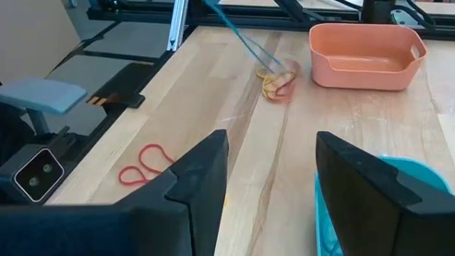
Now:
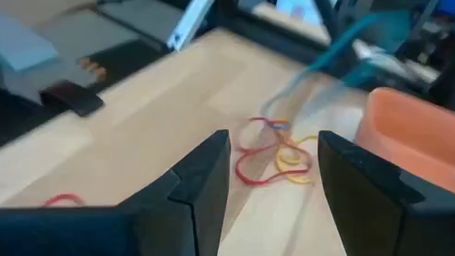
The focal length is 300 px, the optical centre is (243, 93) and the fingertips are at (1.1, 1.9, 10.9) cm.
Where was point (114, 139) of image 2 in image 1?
[161, 113]
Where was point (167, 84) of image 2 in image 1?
[179, 73]
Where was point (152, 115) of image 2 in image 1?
[177, 94]
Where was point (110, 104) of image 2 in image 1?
[148, 97]
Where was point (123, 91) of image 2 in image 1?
[152, 86]
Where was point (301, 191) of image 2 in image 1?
[281, 109]
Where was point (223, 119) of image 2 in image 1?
[224, 81]
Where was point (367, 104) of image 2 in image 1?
[310, 39]
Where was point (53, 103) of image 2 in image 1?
[115, 107]
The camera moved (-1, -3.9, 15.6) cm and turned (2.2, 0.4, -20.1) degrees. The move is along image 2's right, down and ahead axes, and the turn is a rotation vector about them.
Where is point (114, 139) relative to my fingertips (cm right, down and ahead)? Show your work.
Same point in image 1: (161, 113)
Lens distortion: small
Corrected for the turn = (161, 113) rotated by (-2.2, -0.4, 20.1) degrees = (155, 95)
Parallax in y = 95 − 139 = -44 px
Pixels from centre = 95 − 93 = 2 px
Depth = (focal length × move down − pixels from centre × move ahead) ÷ parallax = (300 × (-3.9) − 2 × 15.6) ÷ (-44) = (-1170 − 31.2) ÷ (-44) = -1201.2 ÷ (-44) = 27.3 cm
Right of the camera = (x − centre x) × depth ÷ focal length = (114 − 243) × 27.3 ÷ 300 = -11.7 cm
Down from the camera = (y − centre y) × depth ÷ focal length = (139 − 93) × 27.3 ÷ 300 = 4.2 cm
Offset = (right, down, depth) − fingertips = (-11.7, 4.2, 27.3) − (1.1, 1.9, 10.9) = (-12.8, 2.3, 16.4) cm
Would the fingertips close on that exact spot? no
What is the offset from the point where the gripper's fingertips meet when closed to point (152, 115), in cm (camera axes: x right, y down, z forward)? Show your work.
Same point in image 1: (177, 94)
Lens distortion: small
Corrected for the turn = (177, 94) rotated by (-2.2, -0.4, 20.1) degrees = (177, 82)
Parallax in y = 82 − 115 = -33 px
Pixels from centre = 82 − 93 = -11 px
Depth = (focal length × move down − pixels from centre × move ahead) ÷ parallax = (300 × (-3.9) − (-11) × 15.6) ÷ (-33) = (-1170 − (-171.6)) ÷ (-33) = -998.4 ÷ (-33) = 30.3 cm
Right of the camera = (x − centre x) × depth ÷ focal length = (152 − 243) × 30.3 ÷ 300 = -9.2 cm
Down from the camera = (y − centre y) × depth ÷ focal length = (115 − 93) × 30.3 ÷ 300 = 2.2 cm
Offset = (right, down, depth) − fingertips = (-9.2, 2.2, 30.3) − (1.1, 1.9, 10.9) = (-10.3, 0.3, 19.4) cm
Would the fingertips close on that exact spot? no
